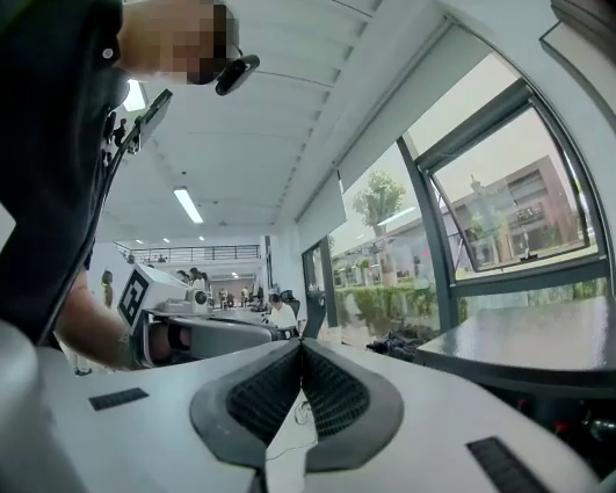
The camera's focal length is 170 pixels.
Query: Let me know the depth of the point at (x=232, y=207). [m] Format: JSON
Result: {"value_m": 3.18}
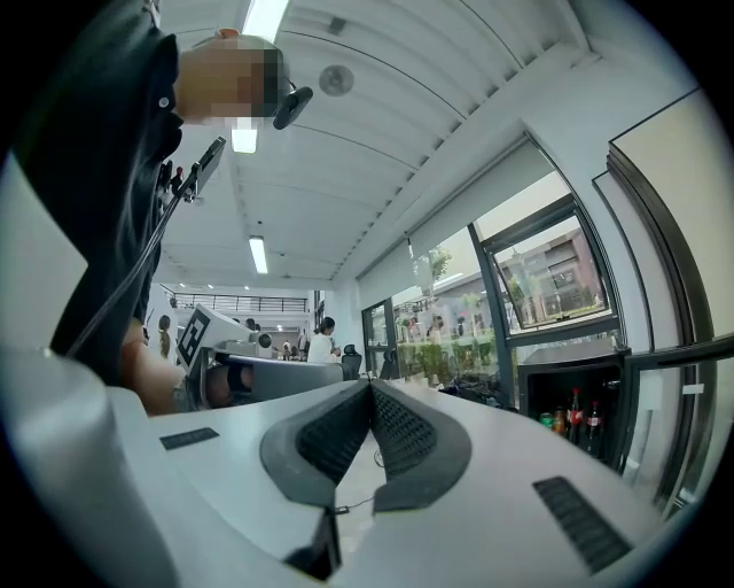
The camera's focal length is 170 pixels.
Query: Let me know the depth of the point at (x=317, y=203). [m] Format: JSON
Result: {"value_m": 1.98}
